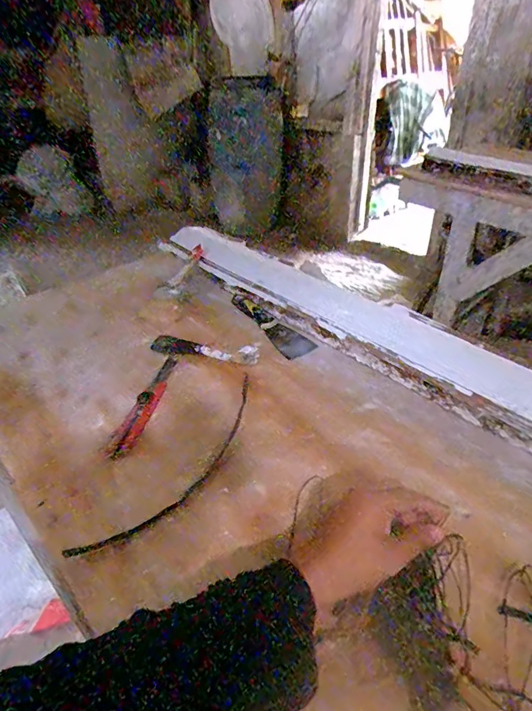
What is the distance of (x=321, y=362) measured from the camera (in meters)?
0.656

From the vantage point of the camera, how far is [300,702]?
32.6 centimetres

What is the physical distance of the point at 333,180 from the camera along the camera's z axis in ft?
8.439

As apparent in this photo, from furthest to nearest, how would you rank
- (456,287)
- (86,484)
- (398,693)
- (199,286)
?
(456,287) → (199,286) → (86,484) → (398,693)

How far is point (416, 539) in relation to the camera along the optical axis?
14.41 inches

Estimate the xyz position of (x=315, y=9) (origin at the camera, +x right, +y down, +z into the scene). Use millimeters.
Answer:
(254, -1776, 2299)

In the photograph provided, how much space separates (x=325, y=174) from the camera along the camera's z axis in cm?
261.1

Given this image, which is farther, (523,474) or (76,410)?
(76,410)

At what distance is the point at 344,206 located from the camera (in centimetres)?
259.3

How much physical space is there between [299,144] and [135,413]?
2561 millimetres

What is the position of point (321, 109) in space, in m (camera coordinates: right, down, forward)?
(0.312, -1.383, 2.513)

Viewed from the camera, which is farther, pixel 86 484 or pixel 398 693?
pixel 86 484

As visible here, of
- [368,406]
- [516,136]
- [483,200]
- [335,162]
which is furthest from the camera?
[335,162]

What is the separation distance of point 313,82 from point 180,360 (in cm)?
243.4

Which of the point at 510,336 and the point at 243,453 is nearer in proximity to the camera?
the point at 243,453

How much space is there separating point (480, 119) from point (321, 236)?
98.0 centimetres

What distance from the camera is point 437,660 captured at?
0.347 m

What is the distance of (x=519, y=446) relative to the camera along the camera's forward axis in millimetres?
515

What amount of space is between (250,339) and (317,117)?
2.303m

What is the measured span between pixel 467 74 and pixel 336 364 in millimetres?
1964

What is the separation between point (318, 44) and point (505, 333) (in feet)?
6.257

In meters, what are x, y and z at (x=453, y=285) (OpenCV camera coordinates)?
(0.601, -0.225, 1.438)

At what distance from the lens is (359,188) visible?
8.431 feet
